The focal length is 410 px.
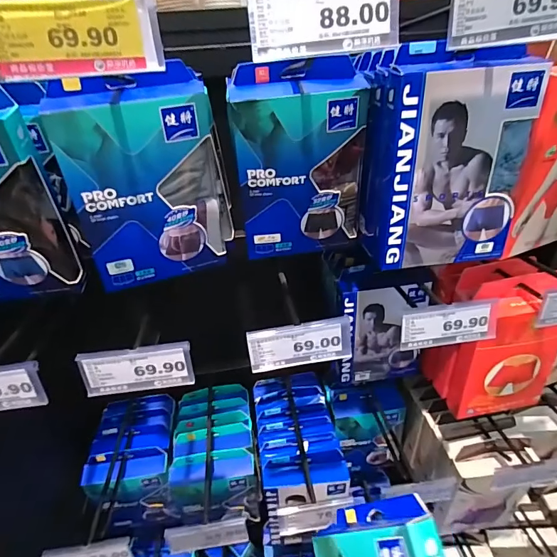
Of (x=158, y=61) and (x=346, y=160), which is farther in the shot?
(x=346, y=160)

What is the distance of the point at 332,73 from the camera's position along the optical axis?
0.395m

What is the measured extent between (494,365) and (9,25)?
23.74 inches

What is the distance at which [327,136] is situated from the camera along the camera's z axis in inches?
15.61

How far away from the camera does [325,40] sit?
0.273m

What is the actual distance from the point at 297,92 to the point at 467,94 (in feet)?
0.479

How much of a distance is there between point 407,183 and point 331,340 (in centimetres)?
16.6

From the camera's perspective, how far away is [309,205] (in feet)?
1.463

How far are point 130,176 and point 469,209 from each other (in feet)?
1.060

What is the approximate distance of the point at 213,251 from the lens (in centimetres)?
45.2

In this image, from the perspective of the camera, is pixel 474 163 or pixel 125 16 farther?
pixel 474 163

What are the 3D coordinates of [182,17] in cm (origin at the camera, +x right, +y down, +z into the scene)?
(-15.1, -41.0, 62.8)

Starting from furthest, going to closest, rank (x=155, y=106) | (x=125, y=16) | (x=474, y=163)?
(x=474, y=163) > (x=155, y=106) > (x=125, y=16)

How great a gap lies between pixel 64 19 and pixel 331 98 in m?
0.222

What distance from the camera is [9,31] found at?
0.247m

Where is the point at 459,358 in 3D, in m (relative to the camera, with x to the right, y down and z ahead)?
(0.251, 0.111, 0.574)

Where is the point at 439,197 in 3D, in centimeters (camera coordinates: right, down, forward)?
(15.4, -7.8, 39.0)

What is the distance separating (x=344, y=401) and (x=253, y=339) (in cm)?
42.1

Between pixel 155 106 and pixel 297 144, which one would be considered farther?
pixel 297 144

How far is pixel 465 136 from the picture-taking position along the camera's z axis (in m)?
0.360

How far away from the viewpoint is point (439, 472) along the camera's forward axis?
0.709m

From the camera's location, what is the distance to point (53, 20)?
0.247 metres

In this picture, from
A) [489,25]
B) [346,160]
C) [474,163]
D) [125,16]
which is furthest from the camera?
[346,160]
